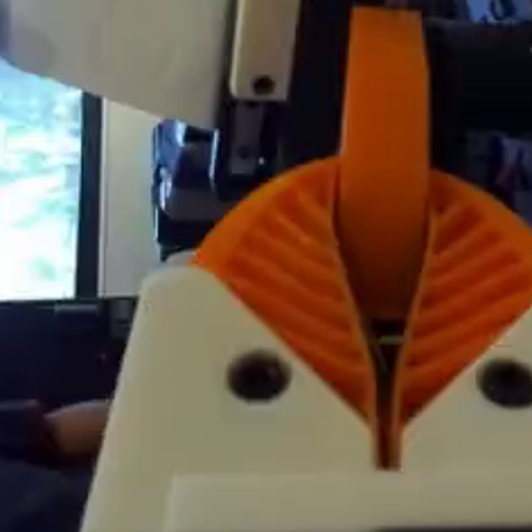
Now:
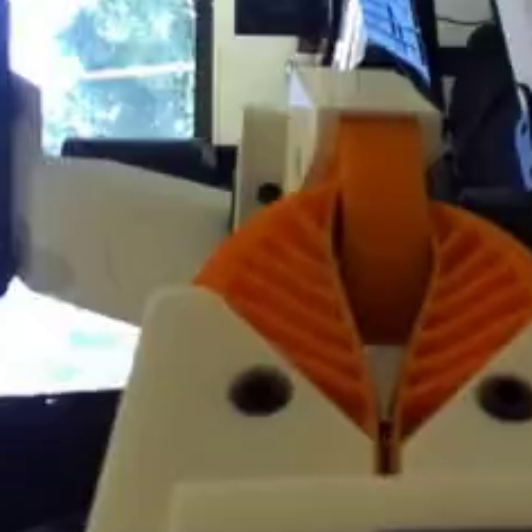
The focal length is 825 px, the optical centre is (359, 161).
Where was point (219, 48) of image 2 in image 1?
out of view
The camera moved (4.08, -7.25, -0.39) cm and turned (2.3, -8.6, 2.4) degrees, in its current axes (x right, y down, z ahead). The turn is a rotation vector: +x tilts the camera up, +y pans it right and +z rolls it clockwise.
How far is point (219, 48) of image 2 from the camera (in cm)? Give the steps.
Same point in image 1: out of view, so can't triangulate
Estimated depth ≈ 238.7 cm
